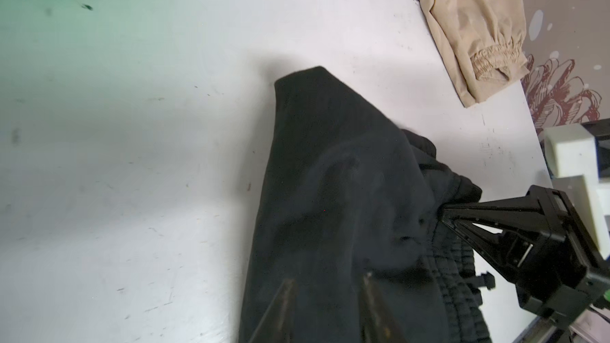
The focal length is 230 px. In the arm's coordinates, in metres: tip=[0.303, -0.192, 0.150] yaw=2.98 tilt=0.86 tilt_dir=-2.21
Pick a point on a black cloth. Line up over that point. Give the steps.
Black cloth: at (356, 187)
Spot straight below the gripper: (261, 259)
Offset right in the picture ≈ 0.065 m
Offset up in the picture ≈ 0.053 m
Picture right, in the arm's axes = (cos(yaw), sin(yaw)) = (cos(2.98), sin(2.98)) = (-0.987, 0.161)
Picture up, in the arm's axes = (-sin(yaw), cos(yaw)) = (-0.161, -0.987)
Move = offset right * picture right + offset up * picture up = 0.065 * (-0.987, 0.161) + 0.053 * (-0.161, -0.987) = (-0.073, -0.042) m
Target = tip + move = (0.303, -0.192) + (-0.073, -0.042) = (0.230, -0.234) m
Length of the move = sqrt((-0.073)^2 + (-0.042)^2) = 0.084 m
Lined up before the move (within 0.02 m)? 0.084 >= 0.02, so no
